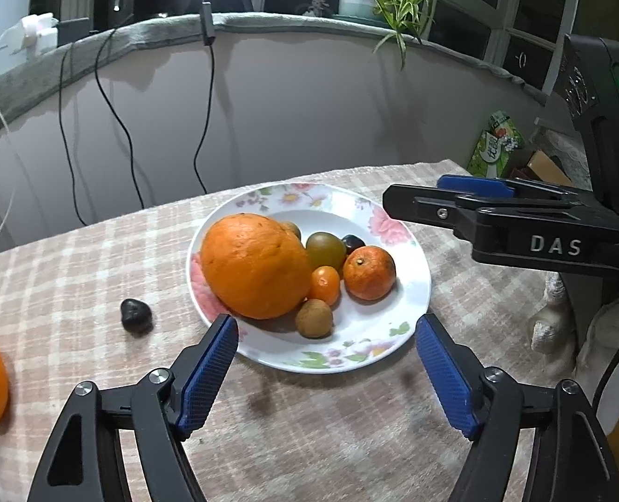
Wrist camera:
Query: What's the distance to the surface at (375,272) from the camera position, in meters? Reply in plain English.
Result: In this image, the depth of the surface at (375,272) is roughly 0.194 meters.
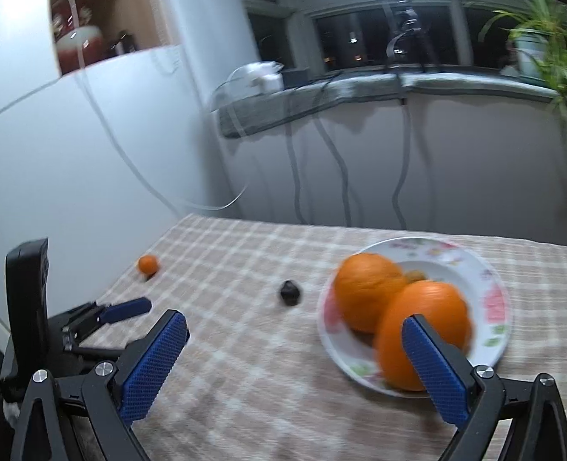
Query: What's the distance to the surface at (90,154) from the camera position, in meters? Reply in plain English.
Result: In this image, the depth of the surface at (90,154) is roughly 0.367 meters.
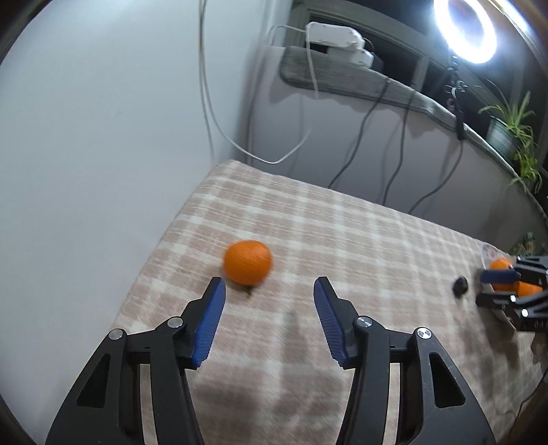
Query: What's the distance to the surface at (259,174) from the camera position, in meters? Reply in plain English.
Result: In this image, the depth of the surface at (259,174) is roughly 0.280 meters.
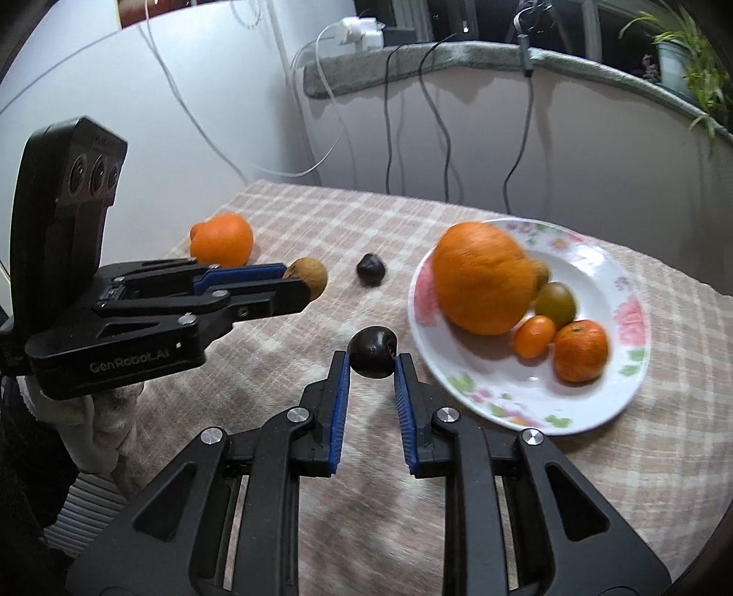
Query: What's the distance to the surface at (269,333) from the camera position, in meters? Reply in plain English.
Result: In this image, the depth of the surface at (269,333) is roughly 0.223 meters.
